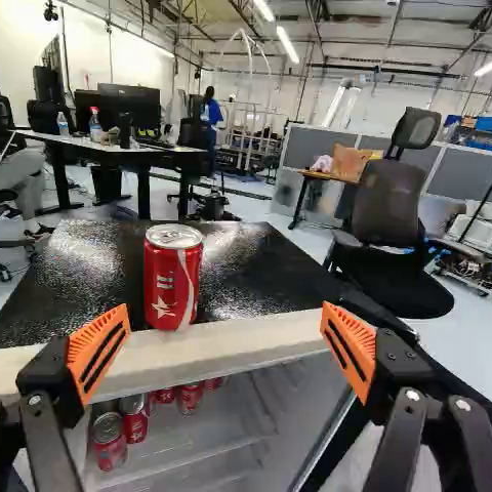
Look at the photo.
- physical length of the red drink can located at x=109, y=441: 4 inches
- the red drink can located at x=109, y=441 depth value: 17 inches
